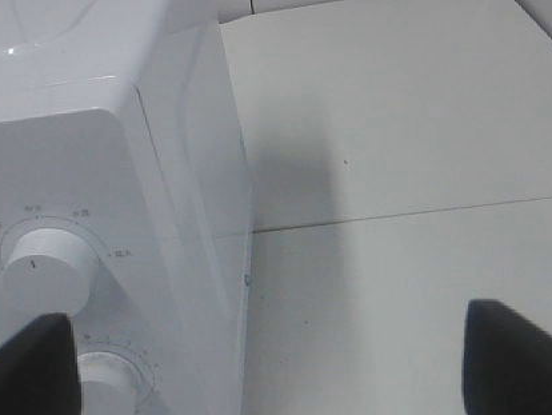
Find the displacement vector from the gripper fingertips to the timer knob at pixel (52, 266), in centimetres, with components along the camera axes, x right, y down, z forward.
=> (-8.4, 0.4, 15.0)
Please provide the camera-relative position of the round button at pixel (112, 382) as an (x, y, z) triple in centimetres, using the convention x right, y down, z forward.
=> (-6.8, 9.4, 31.1)
